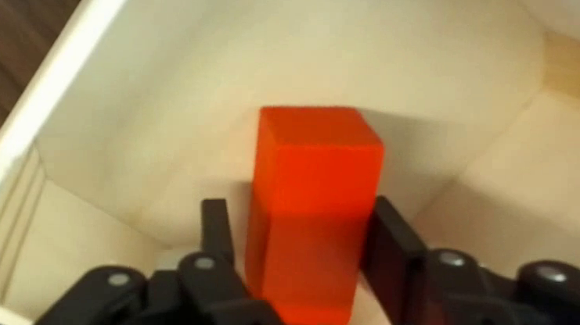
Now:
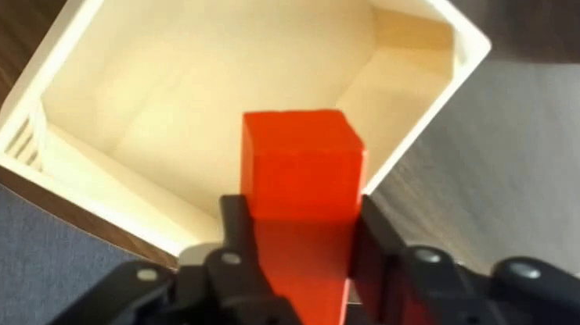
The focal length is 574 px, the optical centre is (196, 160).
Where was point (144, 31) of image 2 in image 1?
[188, 59]
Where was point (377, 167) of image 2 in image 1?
hidden
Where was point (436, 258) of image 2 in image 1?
on the gripper
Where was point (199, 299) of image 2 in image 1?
on the gripper
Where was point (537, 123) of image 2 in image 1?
out of view
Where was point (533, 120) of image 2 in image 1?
out of view
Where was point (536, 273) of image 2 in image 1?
on the gripper
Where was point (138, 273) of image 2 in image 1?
on the gripper
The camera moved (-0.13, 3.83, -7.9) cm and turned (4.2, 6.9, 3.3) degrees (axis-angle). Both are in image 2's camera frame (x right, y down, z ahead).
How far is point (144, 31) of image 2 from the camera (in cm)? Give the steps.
In image 1: (188, 59)
Lens distortion: small
With the camera's turn undone = (188, 59) rotated by (-4.2, -6.9, -3.3) degrees = (114, 104)
Parallax in y = 104 - 31 = 73 px
Pixels from centre = 104 - 160 = -56 px
Depth = (focal length × move down - pixels from centre × move ahead) / parallax = (574 × 3.83 - (-56) × (-7.9)) / 73 = (2198.42 - 442.4) / 73 = 1756.02 / 73 = 24.1 cm
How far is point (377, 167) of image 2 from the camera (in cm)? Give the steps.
In image 1: hidden, so can't triangulate
Depth ≈ 23.4 cm
